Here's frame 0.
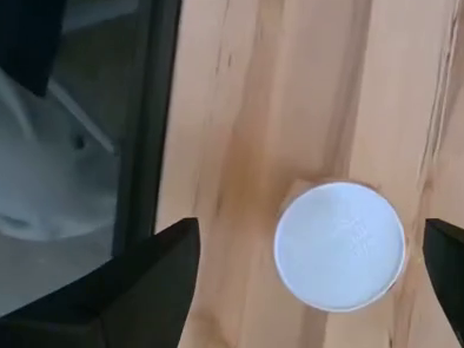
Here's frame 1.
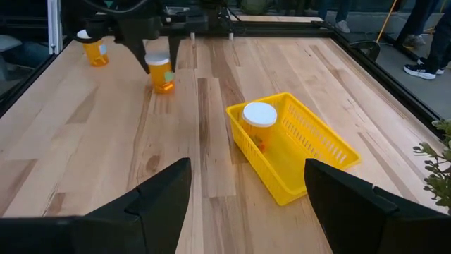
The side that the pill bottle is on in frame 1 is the left.
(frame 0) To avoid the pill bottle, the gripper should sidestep left.
